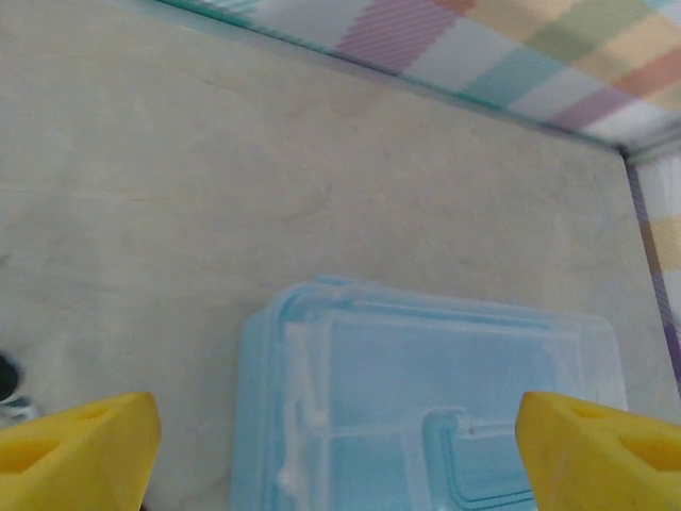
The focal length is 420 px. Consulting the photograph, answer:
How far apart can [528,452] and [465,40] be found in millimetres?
424

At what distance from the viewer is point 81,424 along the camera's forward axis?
0.074 meters

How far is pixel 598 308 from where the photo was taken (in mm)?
543

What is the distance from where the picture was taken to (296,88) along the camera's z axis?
36.6cm

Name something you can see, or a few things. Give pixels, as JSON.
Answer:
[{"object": "box", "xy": [426, 405]}]

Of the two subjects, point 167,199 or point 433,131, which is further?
point 433,131

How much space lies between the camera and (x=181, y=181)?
295 millimetres

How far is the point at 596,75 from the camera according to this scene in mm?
494

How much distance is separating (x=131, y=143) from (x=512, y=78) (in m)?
0.419

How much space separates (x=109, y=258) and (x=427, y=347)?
20.4 cm

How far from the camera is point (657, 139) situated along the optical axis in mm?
677

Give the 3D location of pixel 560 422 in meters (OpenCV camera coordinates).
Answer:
(0.042, 0.031, 0.077)

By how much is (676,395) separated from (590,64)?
0.487 metres

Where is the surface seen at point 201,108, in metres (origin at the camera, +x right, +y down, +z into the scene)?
(-0.101, -0.113, 0.315)

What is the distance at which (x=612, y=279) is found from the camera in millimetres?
578

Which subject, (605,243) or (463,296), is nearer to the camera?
(463,296)

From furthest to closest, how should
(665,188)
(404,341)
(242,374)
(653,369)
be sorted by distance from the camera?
(665,188) → (653,369) → (242,374) → (404,341)

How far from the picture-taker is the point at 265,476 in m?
0.210
